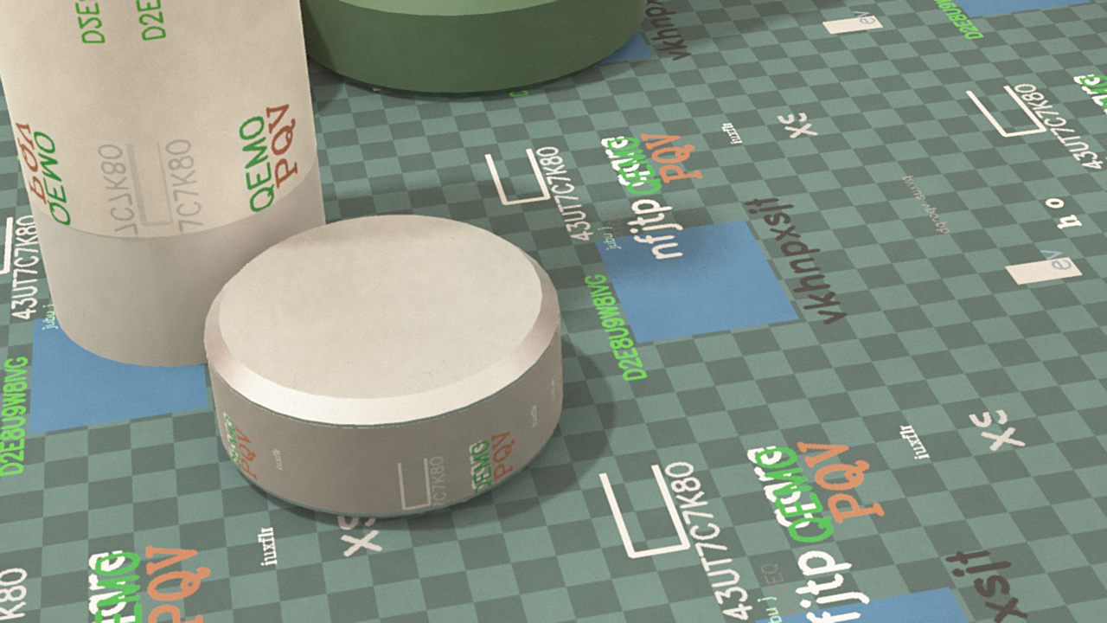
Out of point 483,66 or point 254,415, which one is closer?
point 254,415

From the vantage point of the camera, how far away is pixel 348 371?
0.418 metres

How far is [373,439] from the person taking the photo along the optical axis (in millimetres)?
410

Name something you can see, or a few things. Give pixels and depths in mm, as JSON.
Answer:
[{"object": "can", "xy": [386, 365], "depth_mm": 419}]

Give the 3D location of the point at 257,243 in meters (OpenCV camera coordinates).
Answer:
(-0.075, -0.017, 0.470)

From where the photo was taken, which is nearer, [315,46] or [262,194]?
[262,194]

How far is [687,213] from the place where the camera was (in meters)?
0.534

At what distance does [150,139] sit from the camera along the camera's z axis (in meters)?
0.442

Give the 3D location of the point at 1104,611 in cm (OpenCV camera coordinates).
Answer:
(11.9, 6.4, 39.7)

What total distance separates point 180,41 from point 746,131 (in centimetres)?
20.4

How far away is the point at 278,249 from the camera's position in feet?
1.511

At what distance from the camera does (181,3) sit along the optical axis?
1.397 feet

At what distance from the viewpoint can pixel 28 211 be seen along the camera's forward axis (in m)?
0.547

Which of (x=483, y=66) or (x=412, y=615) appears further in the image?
(x=483, y=66)

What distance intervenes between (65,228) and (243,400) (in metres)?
0.081

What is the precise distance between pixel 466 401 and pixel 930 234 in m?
0.171

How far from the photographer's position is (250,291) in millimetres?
446

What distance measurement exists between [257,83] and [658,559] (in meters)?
0.151
